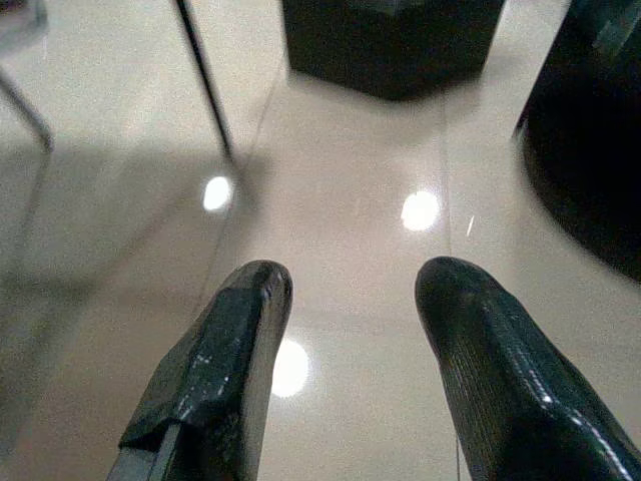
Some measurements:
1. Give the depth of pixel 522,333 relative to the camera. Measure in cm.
6.7
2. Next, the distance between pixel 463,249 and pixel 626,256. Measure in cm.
34.4
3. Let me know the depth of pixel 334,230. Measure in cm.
91.2
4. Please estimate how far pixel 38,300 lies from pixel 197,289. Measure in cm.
35.1
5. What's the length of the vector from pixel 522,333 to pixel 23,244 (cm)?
112.6
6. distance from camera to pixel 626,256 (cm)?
86.4
